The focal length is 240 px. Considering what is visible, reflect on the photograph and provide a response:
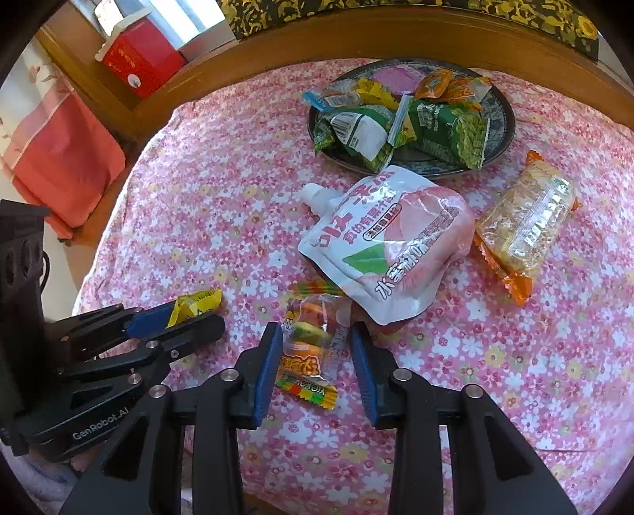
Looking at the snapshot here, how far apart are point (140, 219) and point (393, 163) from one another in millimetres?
280

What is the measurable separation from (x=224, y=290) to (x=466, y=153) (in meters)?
0.179

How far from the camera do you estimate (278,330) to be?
111 millimetres

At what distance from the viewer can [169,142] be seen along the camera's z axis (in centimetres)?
30.2

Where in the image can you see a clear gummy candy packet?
(310, 348)

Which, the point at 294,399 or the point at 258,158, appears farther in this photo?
the point at 258,158

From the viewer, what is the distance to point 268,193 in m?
0.178

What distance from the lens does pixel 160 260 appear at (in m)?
0.192

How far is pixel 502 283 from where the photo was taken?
0.101m

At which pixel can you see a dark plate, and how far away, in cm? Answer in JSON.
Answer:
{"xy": [505, 134], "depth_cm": 11.4}

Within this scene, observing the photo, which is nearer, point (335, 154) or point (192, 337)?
point (192, 337)

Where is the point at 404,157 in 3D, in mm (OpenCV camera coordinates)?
(60, -74, 148)

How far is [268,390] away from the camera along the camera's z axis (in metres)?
0.082

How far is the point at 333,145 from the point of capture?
15.4 centimetres

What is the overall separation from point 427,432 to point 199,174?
0.274 meters

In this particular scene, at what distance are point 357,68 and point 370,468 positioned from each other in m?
0.318

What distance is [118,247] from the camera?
0.763ft

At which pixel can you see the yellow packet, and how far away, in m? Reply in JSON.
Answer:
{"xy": [196, 303], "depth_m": 0.135}

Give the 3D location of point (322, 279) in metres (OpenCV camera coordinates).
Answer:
(0.003, 0.008, 0.136)

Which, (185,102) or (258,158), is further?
(185,102)

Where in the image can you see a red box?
[138,59]

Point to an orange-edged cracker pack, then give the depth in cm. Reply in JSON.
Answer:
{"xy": [523, 222], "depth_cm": 9.1}
